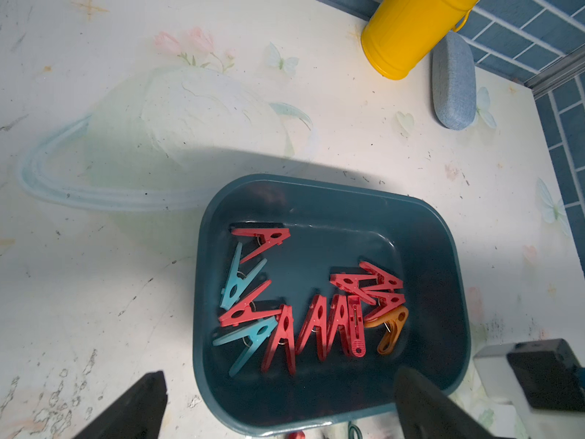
What is the Euclidean distance from the gripper fingertips to the box at (316, 190)?
Options: 14.1 cm | 8.0 cm | 25.0 cm | 4.5 cm
-> 14.1 cm
